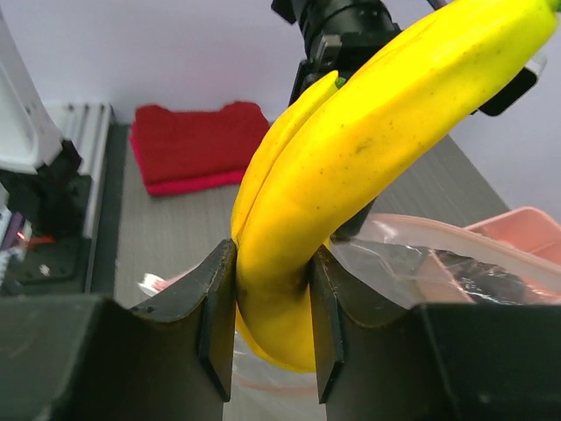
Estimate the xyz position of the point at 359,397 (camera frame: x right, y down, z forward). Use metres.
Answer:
(0.015, 0.037, 0.067)

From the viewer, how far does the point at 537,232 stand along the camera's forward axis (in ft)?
1.765

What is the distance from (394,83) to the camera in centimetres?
9.1

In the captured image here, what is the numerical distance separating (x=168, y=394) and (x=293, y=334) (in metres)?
0.092

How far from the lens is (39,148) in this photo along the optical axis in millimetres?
374

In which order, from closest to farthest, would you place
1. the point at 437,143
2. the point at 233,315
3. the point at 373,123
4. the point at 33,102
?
the point at 373,123 < the point at 233,315 < the point at 33,102 < the point at 437,143

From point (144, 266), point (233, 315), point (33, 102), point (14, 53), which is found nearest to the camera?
point (233, 315)

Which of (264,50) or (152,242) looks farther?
(264,50)

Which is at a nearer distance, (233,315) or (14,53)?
(233,315)

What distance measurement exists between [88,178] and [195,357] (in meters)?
0.589

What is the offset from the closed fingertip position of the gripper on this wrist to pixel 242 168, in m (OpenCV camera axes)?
(-0.066, -0.090, 0.450)

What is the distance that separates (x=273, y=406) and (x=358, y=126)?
0.385 metres

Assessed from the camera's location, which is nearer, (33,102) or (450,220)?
(33,102)

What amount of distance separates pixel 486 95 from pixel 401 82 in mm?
22

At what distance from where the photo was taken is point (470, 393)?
0.031 meters

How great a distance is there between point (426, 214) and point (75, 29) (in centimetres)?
69.8

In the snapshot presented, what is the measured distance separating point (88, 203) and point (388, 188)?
20.50 inches

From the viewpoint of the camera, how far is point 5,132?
0.347m

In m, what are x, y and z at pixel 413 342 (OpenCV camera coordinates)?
(0.016, 0.017, 0.043)

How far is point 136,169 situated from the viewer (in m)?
0.602

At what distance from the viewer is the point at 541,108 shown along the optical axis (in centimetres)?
58.1

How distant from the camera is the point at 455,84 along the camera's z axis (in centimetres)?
8.7

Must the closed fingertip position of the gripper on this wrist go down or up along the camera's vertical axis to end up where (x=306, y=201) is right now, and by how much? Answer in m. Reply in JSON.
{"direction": "up", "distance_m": 0.021}

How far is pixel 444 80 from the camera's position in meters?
0.087

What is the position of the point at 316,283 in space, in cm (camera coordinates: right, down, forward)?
(1.2, 2.6, 12.2)

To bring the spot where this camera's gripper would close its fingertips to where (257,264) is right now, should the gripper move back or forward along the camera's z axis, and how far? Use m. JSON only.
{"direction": "back", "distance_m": 0.026}

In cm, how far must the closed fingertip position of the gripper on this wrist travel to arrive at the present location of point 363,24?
14.7
